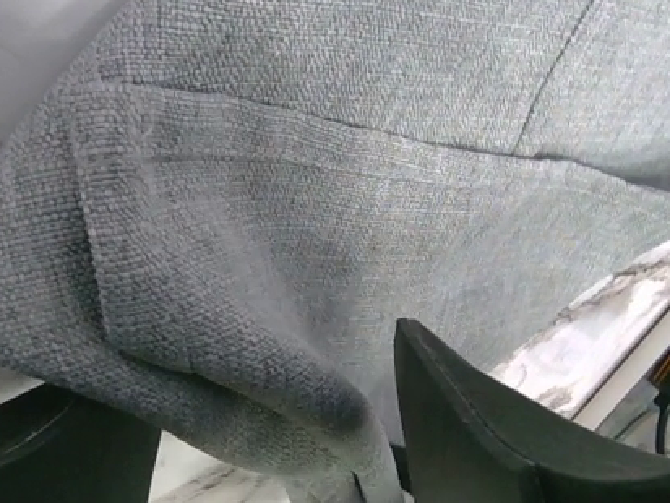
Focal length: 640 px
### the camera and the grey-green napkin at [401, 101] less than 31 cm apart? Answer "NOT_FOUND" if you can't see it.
yes

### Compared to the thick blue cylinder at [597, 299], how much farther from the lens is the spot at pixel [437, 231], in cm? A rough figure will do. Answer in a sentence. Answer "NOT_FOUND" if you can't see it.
NOT_FOUND

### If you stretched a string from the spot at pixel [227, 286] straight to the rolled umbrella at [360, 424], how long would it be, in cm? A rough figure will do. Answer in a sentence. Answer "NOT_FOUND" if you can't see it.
NOT_FOUND

